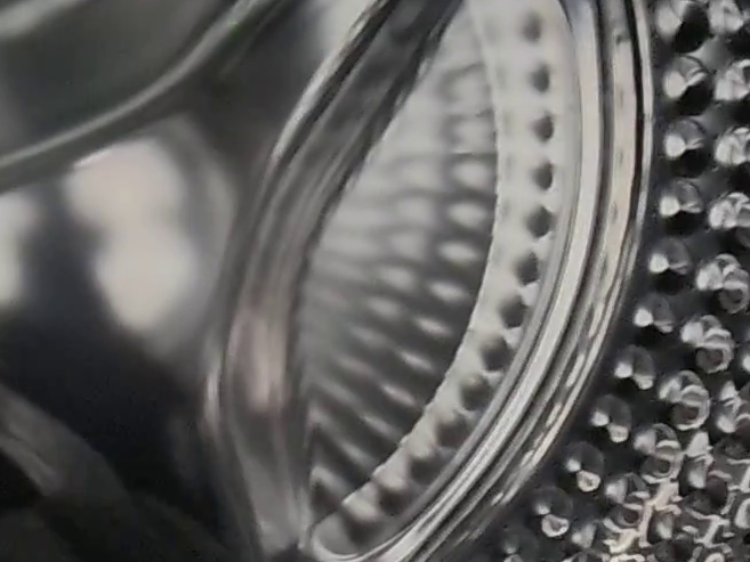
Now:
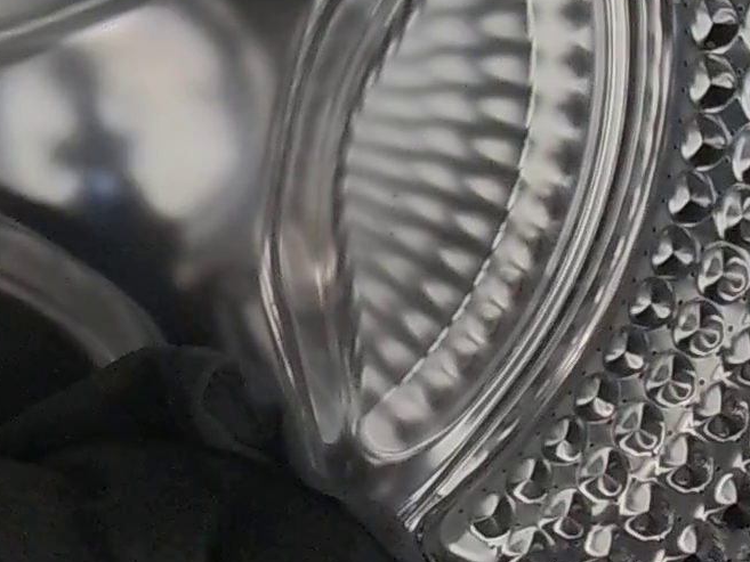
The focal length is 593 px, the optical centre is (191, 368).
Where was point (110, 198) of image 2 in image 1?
[62, 329]
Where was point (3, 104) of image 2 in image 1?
out of view
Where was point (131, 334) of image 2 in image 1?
[73, 459]
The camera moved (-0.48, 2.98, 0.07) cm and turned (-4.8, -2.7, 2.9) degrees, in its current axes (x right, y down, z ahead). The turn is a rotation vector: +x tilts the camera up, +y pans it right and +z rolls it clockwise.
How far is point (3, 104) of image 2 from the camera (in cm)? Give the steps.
In image 1: out of view, so can't triangulate
Depth by eye ≈ 15.9 cm
